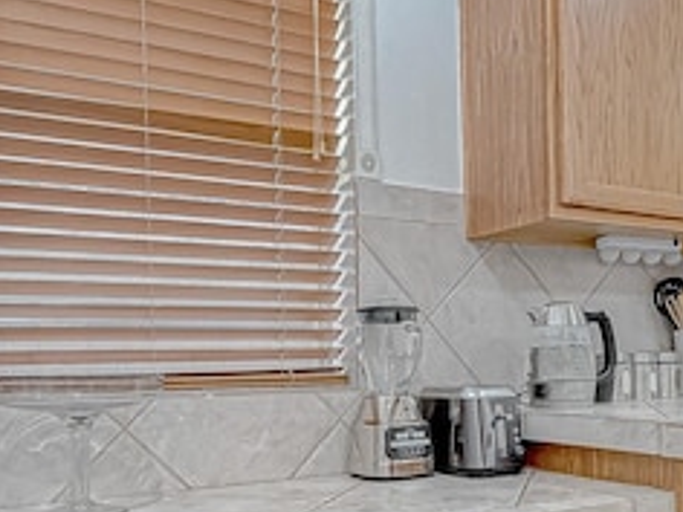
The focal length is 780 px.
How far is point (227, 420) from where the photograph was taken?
1.64 metres

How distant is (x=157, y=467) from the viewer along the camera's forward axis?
1.56 meters

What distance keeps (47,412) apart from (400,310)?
71 centimetres

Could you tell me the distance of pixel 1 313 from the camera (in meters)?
1.51

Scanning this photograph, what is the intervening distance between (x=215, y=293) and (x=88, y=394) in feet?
1.60

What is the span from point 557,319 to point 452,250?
309mm

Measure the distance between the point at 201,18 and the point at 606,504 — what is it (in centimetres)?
131

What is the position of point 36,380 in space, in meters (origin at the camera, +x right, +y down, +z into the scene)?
(-0.55, 0.23, 1.43)

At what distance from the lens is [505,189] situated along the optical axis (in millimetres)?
1856

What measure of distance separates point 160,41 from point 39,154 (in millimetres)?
358

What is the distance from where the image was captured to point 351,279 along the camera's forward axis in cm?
185

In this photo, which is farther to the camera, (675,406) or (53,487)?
(675,406)

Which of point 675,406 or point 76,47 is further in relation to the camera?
point 675,406

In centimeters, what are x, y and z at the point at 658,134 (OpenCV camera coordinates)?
(77, -29, 188)

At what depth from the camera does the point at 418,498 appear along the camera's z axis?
56.1 inches

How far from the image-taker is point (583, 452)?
1.64 m

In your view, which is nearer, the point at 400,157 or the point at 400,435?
the point at 400,435

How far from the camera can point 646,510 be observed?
139 cm

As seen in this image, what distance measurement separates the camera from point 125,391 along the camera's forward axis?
1.29m

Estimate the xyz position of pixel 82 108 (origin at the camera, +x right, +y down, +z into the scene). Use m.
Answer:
(-0.53, -0.30, 1.63)

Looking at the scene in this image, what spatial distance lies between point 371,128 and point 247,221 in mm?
386
